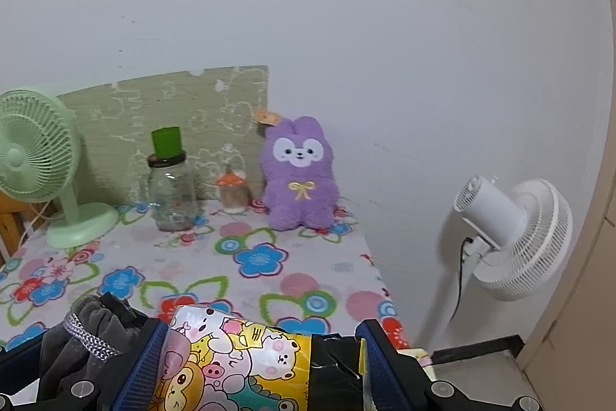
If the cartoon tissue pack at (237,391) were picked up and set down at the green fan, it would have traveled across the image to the left.
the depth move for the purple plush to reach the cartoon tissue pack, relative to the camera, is closer
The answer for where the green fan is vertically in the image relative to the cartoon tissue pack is up.
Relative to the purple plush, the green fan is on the left in the image.
